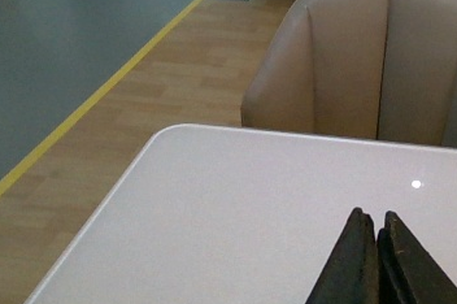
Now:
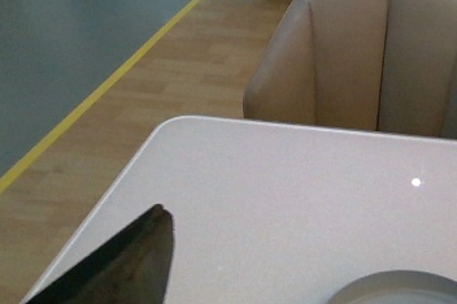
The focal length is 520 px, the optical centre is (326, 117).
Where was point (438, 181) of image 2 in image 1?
[438, 190]
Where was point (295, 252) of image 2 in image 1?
[293, 266]
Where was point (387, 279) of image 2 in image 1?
hidden
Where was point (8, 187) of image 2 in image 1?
[5, 192]
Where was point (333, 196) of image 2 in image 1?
[332, 207]
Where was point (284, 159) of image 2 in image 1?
[283, 168]
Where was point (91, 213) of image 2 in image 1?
[85, 225]
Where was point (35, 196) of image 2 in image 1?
[33, 201]
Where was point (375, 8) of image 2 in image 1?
[375, 13]
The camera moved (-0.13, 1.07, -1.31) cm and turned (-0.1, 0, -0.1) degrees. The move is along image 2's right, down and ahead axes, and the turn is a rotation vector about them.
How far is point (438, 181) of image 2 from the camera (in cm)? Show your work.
Same point in image 1: (438, 190)
Lens distortion: small
Without the rotation = (438, 190) rotated by (0.1, 0, 0.1) degrees = (438, 189)
Parallax in y = 189 - 181 = 8 px, too small to triangulate
Depth: about 70.8 cm
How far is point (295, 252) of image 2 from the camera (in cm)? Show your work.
Same point in image 1: (293, 266)
Lens distortion: small
Without the rotation = (293, 266) rotated by (0.1, 0, 0.1) degrees = (293, 265)
Parallax in y = 265 - 252 = 13 px
Pixels from centre = 265 - 117 = 148 px
Depth = (focal length * move down - pixels from centre * move ahead) / parallax = (520 * 1.07 - 148 * (-1.31)) / 13 = (556.4 - (-193.88)) / 13 = 750.28 / 13 = 57.7 cm
